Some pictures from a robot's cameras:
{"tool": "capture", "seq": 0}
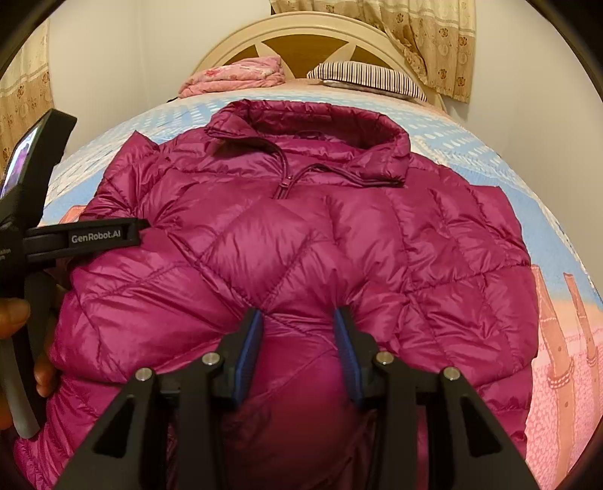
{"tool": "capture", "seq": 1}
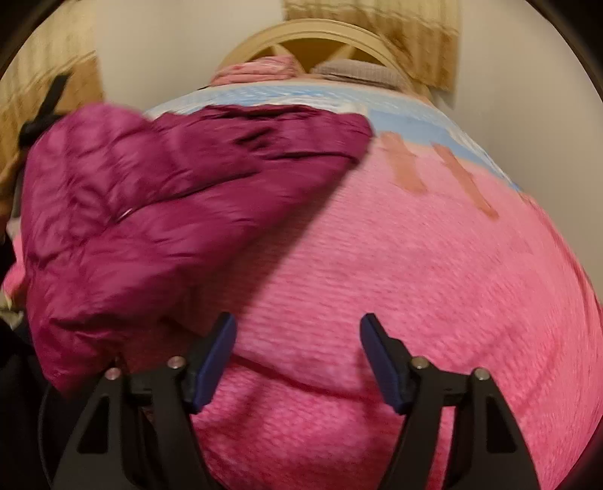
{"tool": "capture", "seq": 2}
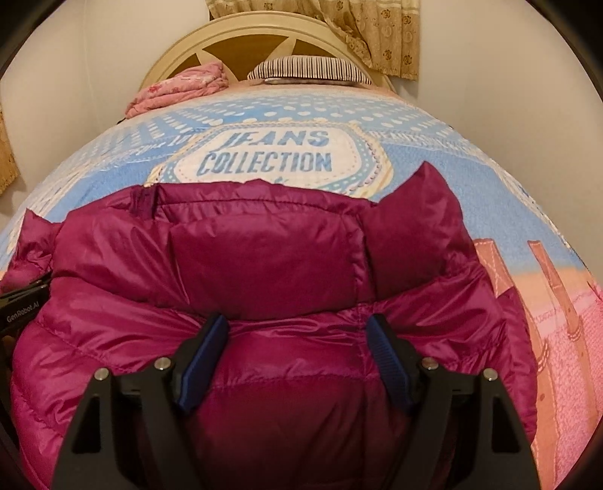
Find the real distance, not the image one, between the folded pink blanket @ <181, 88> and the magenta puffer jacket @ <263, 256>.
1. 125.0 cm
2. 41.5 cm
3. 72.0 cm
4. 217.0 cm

1

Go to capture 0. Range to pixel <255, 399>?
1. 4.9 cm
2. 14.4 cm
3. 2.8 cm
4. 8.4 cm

4

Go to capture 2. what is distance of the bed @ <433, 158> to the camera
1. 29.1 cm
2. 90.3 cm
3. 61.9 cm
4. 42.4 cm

1

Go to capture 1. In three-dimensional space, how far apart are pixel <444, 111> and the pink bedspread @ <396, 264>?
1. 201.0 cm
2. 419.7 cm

1

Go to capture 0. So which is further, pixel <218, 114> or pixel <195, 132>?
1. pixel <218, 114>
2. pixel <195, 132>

2

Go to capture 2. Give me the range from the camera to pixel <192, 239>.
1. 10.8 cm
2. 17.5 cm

1

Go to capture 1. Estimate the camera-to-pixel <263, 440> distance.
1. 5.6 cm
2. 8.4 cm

2

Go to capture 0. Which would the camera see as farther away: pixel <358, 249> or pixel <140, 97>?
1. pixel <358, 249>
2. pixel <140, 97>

2

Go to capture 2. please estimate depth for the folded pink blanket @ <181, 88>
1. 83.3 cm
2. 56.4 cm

1

